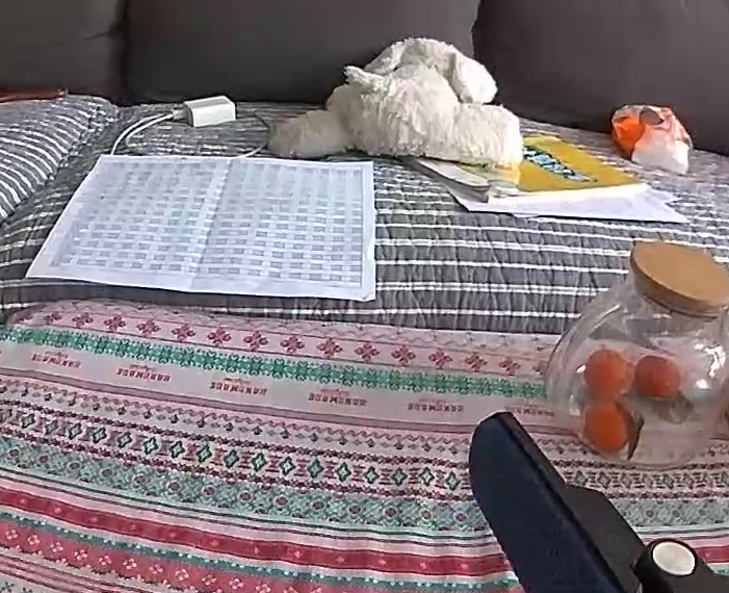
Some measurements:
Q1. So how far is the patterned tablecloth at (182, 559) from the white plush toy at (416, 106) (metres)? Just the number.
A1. 0.521

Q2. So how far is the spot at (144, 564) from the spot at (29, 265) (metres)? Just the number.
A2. 0.317

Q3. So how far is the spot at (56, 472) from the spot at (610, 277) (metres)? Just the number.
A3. 0.463

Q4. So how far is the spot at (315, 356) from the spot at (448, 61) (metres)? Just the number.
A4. 0.493

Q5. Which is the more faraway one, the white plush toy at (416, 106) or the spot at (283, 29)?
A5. spot at (283, 29)

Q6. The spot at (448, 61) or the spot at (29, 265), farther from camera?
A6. spot at (448, 61)

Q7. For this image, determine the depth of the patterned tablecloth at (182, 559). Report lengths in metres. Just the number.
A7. 0.314

